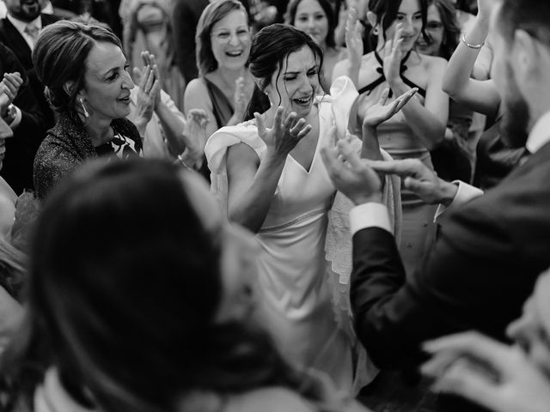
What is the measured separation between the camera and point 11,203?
2199 millimetres

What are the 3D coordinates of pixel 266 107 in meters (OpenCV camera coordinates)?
(-0.03, -0.37, 2.71)

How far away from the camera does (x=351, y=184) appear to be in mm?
1568

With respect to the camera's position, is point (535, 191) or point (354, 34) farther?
point (354, 34)

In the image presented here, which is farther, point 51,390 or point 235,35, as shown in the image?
point 235,35

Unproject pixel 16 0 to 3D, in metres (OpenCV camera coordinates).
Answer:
(-1.33, -1.06, 3.66)

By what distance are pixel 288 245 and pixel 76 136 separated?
815 mm

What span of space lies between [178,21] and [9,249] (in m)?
2.79

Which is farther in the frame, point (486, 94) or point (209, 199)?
point (486, 94)

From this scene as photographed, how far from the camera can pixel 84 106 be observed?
239 centimetres

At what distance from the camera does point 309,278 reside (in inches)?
102

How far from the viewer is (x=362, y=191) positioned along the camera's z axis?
1561 mm

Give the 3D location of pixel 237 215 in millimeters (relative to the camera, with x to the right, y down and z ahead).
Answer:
(-123, 33, 2342)

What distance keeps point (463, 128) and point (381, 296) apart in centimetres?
252

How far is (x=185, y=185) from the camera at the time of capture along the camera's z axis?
3.01 feet

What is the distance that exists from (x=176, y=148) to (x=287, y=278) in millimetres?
1060

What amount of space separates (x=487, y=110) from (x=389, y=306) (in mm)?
1711

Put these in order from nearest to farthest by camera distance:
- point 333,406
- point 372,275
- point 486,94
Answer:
1. point 333,406
2. point 372,275
3. point 486,94

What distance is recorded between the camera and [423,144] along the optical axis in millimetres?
3248

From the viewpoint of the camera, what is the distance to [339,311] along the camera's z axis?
2.67 meters

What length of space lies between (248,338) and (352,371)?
1.92 meters

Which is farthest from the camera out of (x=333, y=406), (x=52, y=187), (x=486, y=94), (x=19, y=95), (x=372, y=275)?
(x=19, y=95)

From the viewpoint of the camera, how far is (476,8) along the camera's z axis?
15.8 ft
